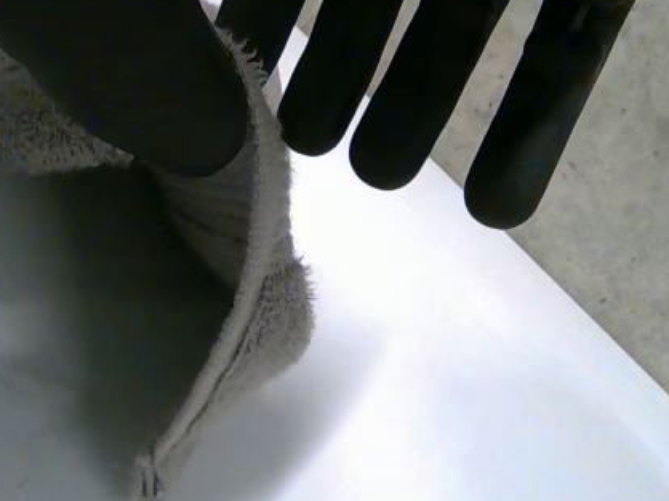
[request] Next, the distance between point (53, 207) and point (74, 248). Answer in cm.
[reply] 1.7
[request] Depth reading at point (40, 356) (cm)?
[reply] 15.6
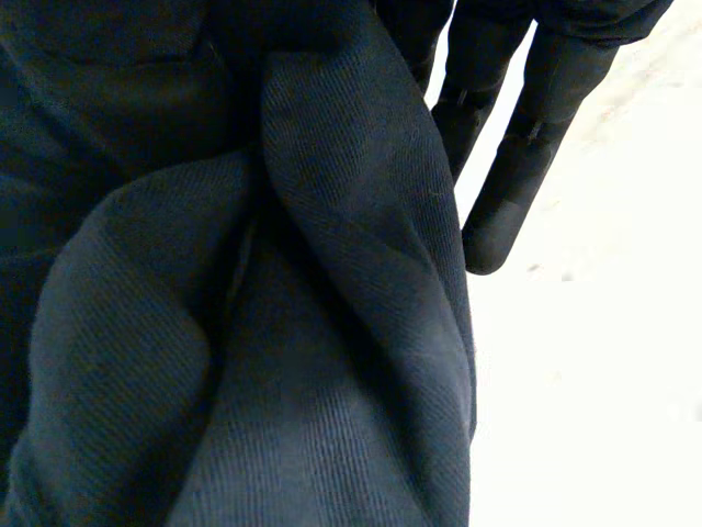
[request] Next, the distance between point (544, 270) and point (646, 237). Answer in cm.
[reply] 11.5
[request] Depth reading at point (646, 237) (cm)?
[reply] 49.5
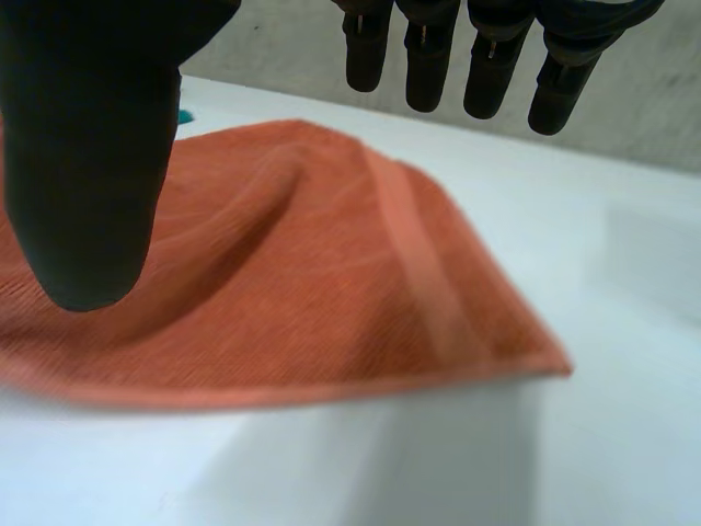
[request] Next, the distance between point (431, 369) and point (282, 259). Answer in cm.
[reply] 12.8
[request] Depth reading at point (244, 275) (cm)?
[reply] 28.0
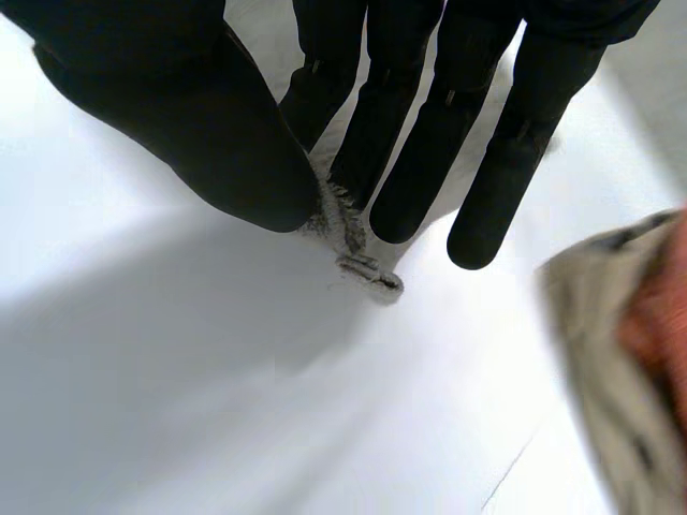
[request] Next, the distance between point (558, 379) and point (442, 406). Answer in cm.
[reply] 11.2
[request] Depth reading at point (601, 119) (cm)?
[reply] 50.2
